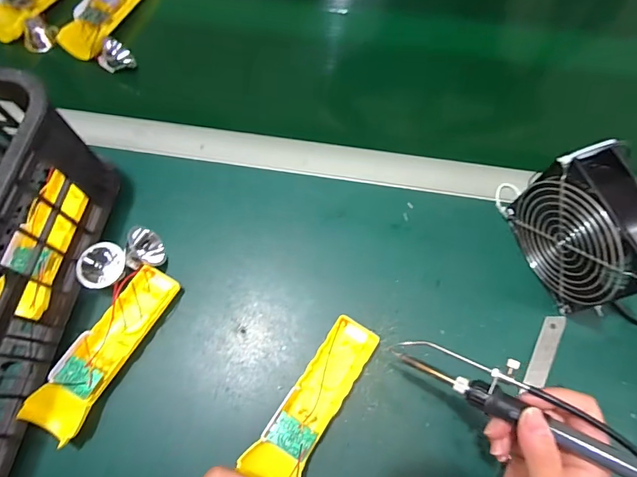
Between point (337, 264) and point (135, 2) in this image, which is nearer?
point (337, 264)

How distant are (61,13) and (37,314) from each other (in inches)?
16.60

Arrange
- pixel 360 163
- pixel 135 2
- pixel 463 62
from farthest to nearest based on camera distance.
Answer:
pixel 463 62, pixel 135 2, pixel 360 163

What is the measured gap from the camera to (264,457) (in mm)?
335

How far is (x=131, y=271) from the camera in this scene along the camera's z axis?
39.5cm

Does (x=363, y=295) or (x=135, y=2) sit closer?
(x=363, y=295)

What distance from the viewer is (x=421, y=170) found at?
18.93 inches

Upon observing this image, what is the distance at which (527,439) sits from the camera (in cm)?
25.7

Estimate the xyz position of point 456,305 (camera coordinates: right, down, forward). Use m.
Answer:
(0.137, 0.067, 0.402)

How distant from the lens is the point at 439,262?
1.368ft

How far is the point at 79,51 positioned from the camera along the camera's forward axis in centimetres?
50.5

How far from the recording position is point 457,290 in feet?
1.338

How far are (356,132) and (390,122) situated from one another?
0.105 metres

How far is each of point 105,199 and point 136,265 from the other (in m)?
0.089

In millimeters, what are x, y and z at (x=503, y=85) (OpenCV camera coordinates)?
(490, -403, 1088)

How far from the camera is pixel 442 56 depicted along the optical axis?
114.8 cm

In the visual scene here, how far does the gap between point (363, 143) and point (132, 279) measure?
3.024 feet

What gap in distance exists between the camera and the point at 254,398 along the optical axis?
0.368 metres

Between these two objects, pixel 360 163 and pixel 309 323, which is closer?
pixel 309 323

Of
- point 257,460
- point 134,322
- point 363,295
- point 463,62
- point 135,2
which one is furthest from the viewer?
point 463,62

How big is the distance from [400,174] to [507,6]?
83.2 centimetres

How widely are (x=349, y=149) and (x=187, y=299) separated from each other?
0.870 feet

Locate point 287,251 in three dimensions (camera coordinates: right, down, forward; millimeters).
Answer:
(-32, 14, 427)
